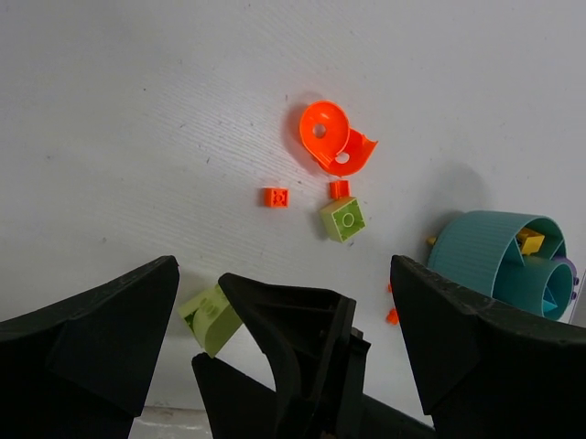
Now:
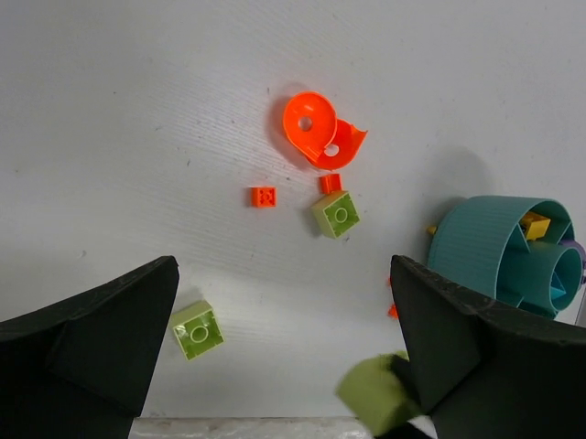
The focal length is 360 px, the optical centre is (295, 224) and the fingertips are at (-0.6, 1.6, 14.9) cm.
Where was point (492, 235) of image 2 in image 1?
[489, 247]
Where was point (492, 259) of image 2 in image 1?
[488, 270]
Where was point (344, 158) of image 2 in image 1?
[354, 166]
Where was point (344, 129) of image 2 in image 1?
[356, 138]
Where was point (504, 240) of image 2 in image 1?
[501, 252]
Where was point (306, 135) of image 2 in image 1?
[320, 142]
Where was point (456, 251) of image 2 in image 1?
[454, 262]
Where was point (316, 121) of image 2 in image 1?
[330, 129]
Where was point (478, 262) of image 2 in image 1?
[475, 272]
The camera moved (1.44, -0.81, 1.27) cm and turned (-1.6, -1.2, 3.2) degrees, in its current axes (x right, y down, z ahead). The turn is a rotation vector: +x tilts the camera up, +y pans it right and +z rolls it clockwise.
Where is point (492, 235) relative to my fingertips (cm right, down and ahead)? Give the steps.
Match in image 1: (489, 247)
Lens distortion: small
With the camera's turn undone = (489, 247) rotated by (1.6, 1.2, -3.2) degrees = (499, 226)
Disparity in y = 226 - 235 = -9 px, too small to triangulate
Depth ~ 33.1 cm
Right of the camera ~ 18.3 cm
Down from the camera ~ 1.0 cm
From the fingertips = (right, down, depth) - fingertips = (18.3, 1.0, 33.1) - (-0.6, 1.6, 14.9) = (18.9, -0.6, 18.2) cm
Is that point where the fingertips would close? no
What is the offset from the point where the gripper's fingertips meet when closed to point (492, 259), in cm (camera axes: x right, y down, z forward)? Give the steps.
Match in image 1: (488, 270)
Lens distortion: small
With the camera's turn undone = (488, 270) rotated by (1.6, 1.2, -3.2) degrees = (499, 249)
Disparity in y = 249 - 259 = -10 px
Pixels from centre = 249 - 224 = 25 px
Depth = (focal length * move down - pixels from centre * move ahead) / disparity = (360 * (-0.81) - 25 * 1.27) / (-10) = (-291.6 - 31.75) / (-10) = -323.35 / (-10) = 32.3 cm
Right of the camera ~ 17.8 cm
Down from the camera ~ 3.2 cm
From the fingertips = (right, down, depth) - fingertips = (17.8, 3.2, 32.3) - (-0.6, 1.6, 14.9) = (18.4, 1.6, 17.4) cm
Is that point where the fingertips would close? no
